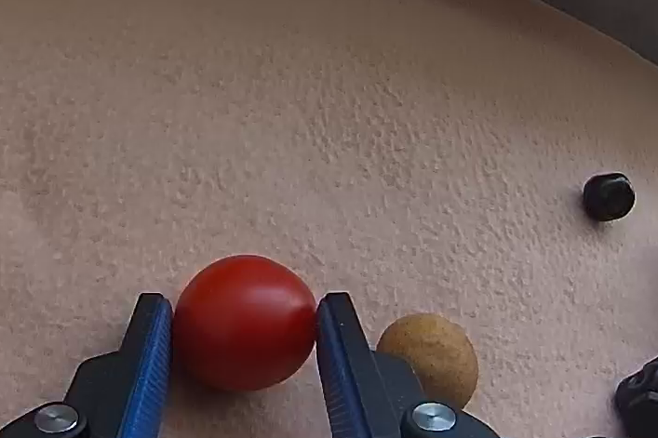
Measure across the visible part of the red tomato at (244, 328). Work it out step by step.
True span ≈ 3.0 cm
Edges: (244, 255), (244, 391)
Span in the image = 391 - 255 = 136 px
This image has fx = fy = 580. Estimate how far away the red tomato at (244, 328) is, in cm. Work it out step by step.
Distance from the camera = focal length · true span / span in the image = 580 · 3.0 / 136 = 12.8 cm
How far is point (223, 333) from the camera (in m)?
0.116
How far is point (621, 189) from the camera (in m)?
0.219
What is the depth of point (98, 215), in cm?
14.3
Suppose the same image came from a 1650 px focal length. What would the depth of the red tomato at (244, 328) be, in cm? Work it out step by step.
Distance from the camera = focal length · true span / span in the image = 1650 · 3.0 / 136 = 36.4 cm
